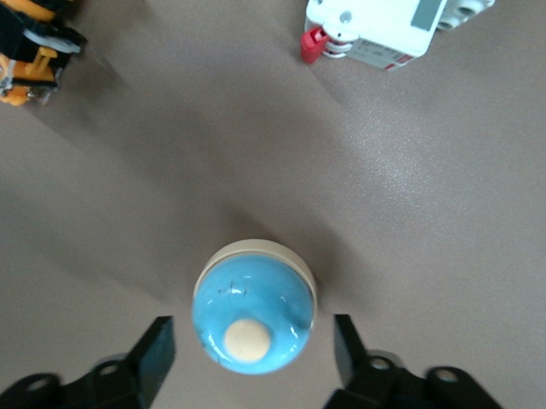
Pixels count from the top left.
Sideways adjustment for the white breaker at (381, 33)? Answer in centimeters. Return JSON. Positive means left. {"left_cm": -5}
